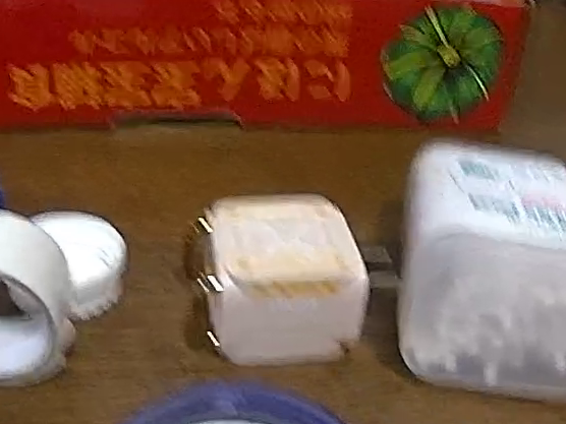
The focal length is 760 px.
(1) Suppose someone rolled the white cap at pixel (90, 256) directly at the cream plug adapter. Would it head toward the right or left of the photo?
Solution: right
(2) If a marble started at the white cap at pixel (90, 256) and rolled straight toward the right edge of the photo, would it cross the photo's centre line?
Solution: yes
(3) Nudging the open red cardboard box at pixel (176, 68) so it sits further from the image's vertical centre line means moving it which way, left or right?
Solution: left
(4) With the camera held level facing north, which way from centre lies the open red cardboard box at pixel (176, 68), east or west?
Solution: west
